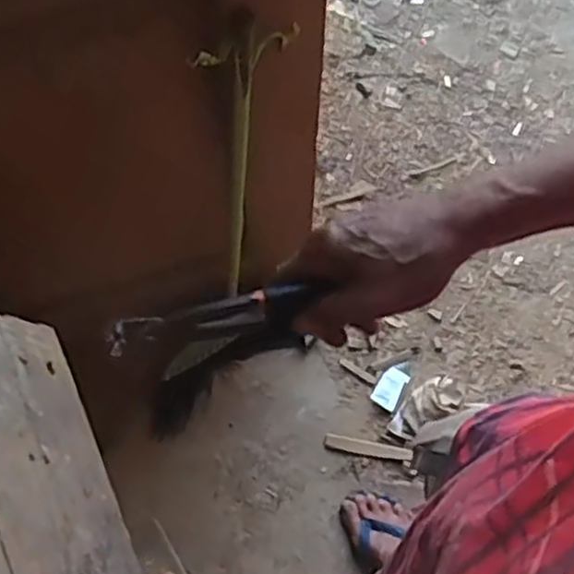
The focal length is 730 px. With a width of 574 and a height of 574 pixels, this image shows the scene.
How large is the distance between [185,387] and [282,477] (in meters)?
0.242

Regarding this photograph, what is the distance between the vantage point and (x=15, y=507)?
15.11 inches

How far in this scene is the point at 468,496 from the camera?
43.4 centimetres

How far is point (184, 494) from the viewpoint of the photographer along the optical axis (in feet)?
4.229

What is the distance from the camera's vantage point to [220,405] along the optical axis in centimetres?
134.8

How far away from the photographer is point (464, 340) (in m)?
1.359

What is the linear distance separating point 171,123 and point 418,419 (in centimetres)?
67.7

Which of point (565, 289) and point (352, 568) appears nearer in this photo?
point (352, 568)

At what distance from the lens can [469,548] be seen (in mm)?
398

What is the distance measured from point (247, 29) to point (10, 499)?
545 mm

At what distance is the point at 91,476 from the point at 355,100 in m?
1.224

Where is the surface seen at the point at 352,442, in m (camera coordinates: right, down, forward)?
(0.121, 0.286, 1.328)

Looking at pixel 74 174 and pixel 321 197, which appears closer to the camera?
pixel 74 174

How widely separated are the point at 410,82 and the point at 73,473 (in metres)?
1.291

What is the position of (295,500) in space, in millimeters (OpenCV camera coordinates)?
(16, 385, 1298)

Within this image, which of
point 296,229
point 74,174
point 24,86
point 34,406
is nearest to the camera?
point 34,406

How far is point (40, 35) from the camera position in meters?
0.686

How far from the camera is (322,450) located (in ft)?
4.354

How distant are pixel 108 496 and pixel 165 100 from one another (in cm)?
55.7

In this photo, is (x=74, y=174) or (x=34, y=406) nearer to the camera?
(x=34, y=406)

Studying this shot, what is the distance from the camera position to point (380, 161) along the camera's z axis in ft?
4.901

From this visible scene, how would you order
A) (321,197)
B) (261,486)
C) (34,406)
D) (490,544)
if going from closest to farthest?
(490,544) < (34,406) < (261,486) < (321,197)

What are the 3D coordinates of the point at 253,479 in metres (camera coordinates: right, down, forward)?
(-0.061, 0.350, 1.313)
